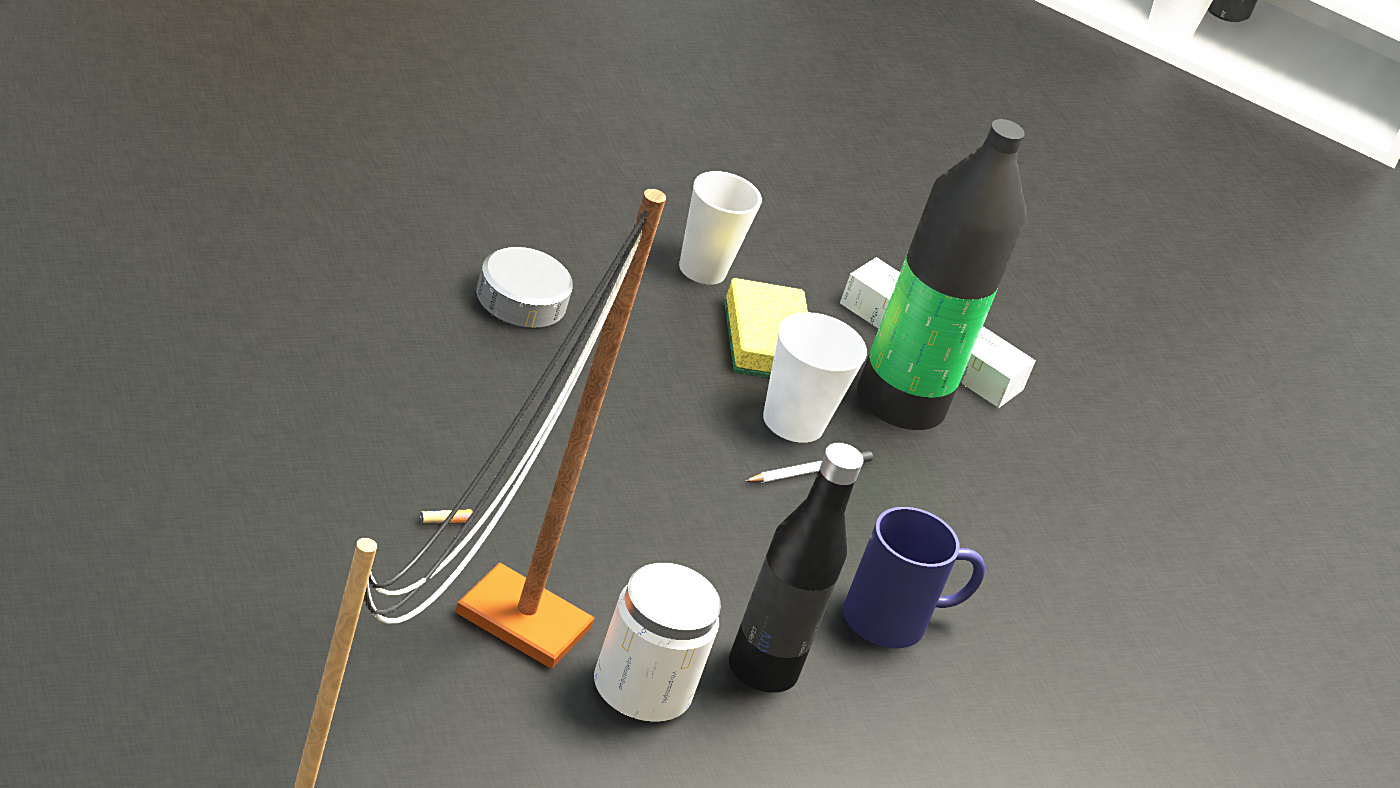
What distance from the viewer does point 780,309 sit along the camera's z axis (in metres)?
2.739

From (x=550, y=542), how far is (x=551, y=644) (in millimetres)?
88

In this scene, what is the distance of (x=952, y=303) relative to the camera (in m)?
2.607

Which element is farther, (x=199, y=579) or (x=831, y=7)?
(x=831, y=7)

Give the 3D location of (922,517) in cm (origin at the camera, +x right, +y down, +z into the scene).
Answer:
(18.8, 10.4, 245.1)

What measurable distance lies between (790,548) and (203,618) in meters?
0.461

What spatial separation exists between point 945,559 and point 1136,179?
84.6 centimetres

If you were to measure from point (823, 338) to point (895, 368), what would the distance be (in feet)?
0.246

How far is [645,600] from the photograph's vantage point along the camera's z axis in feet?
7.390

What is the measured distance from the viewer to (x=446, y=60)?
297.9cm

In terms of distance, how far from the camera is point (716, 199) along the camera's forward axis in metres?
2.791

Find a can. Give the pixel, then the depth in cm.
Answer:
[524, 287], 265.0 cm

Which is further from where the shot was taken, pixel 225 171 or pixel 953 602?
pixel 225 171

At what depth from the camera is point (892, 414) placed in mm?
2688

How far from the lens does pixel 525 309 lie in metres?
2.643

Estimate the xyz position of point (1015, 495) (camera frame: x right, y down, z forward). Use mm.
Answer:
(289, 93, 2661)

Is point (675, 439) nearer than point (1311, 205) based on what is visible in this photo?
Yes

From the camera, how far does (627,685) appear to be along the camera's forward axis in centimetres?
227.9
